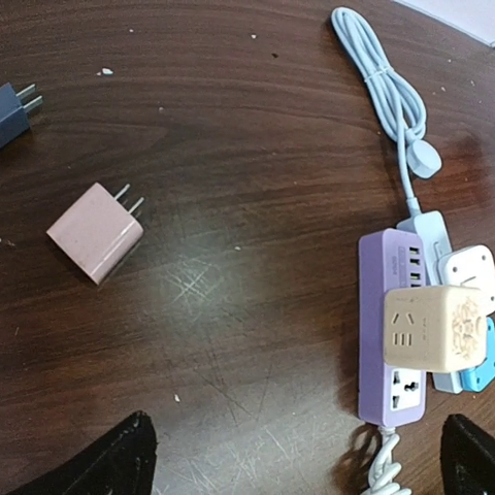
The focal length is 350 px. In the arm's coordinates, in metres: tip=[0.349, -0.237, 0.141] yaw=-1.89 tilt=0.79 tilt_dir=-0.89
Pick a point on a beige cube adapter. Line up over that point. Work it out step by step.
Beige cube adapter: at (435, 324)
Going straight down, the gripper lands at: (198, 377)
Offset right in the picture ≈ 0.126 m
Offset up in the picture ≈ 0.034 m
Picture right, in the arm's axes = (cos(yaw), sin(yaw)) = (cos(-1.89), sin(-1.89)) = (-0.314, -0.949)
Picture up, in the arm's axes = (-sin(yaw), cos(yaw)) = (0.949, -0.314)
Move = offset right × picture right + offset up × picture up = 0.126 × (-0.314, -0.949) + 0.034 × (0.949, -0.314) = (-0.007, -0.130) m
New position = tip + move = (0.349, -0.237) + (-0.007, -0.130) = (0.342, -0.367) m
Length of the move = √((-0.007)² + (-0.130)²) = 0.130 m
Already lined up (within 0.02 m)? 0.130 ≥ 0.02, so no
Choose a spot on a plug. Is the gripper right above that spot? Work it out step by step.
Plug: at (96, 231)
Going straight down, the gripper lands at: (198, 377)
Offset right in the picture ≈ -0.069 m
Offset up in the picture ≈ 0.082 m
Picture right, in the arm's axes = (cos(yaw), sin(yaw)) = (cos(-1.89), sin(-1.89)) = (-0.314, -0.949)
Picture up, in the arm's axes = (-sin(yaw), cos(yaw)) = (0.949, -0.314)
Move = offset right × picture right + offset up × picture up = -0.069 × (-0.314, -0.949) + 0.082 × (0.949, -0.314) = (0.099, 0.040) m
New position = tip + move = (0.349, -0.237) + (0.099, 0.040) = (0.448, -0.197) m
Length of the move = √(0.099² + 0.040²) = 0.107 m
Lined up (within 0.02 m)? 0.107 ≥ 0.02, so no
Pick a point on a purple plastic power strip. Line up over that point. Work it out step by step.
Purple plastic power strip: at (392, 263)
Going straight down, the gripper lands at: (198, 377)
Offset right in the picture ≈ 0.140 m
Offset up in the picture ≈ 0.084 m
Picture right, in the arm's axes = (cos(yaw), sin(yaw)) = (cos(-1.89), sin(-1.89)) = (-0.314, -0.949)
Picture up, in the arm's axes = (-sin(yaw), cos(yaw)) = (0.949, -0.314)
Move = offset right × picture right + offset up × picture up = 0.140 × (-0.314, -0.949) + 0.084 × (0.949, -0.314) = (0.036, -0.159) m
New position = tip + move = (0.349, -0.237) + (0.036, -0.159) = (0.385, -0.396) m
Length of the move = √(0.036² + (-0.159)²) = 0.163 m
Already lined up (within 0.02 m)? 0.163 ≥ 0.02, so no
